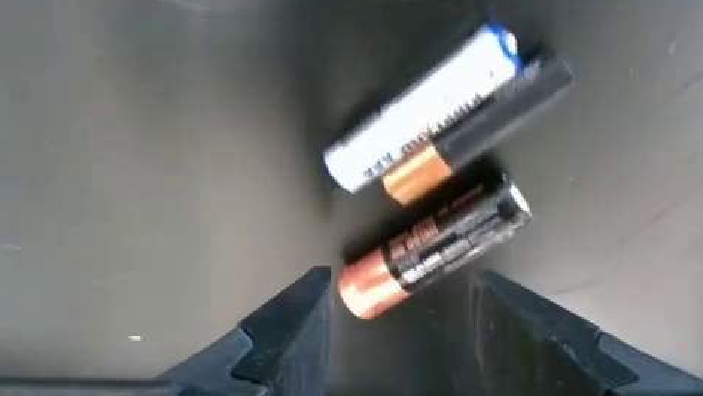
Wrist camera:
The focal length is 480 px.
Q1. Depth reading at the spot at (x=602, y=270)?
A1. 0.149 meters

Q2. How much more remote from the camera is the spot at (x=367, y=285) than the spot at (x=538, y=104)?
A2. 0.026 meters

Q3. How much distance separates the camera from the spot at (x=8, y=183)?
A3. 0.118 meters

